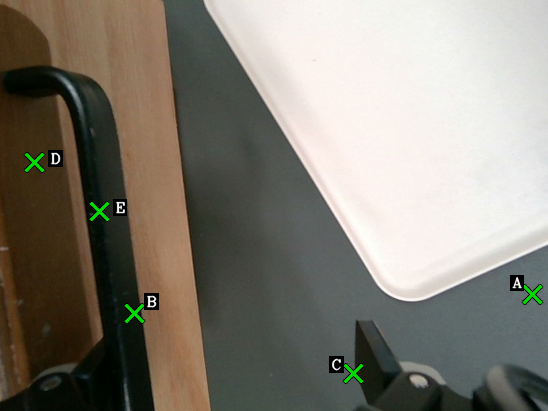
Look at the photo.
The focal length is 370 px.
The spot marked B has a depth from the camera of 4.5 in.
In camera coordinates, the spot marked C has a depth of 15.5 in.
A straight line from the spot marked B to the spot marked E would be 1.4 in long.
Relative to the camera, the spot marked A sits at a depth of 13.1 in.
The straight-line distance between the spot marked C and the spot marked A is 7.3 in.
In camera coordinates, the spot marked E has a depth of 4.1 in.
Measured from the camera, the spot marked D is 4.9 in away.
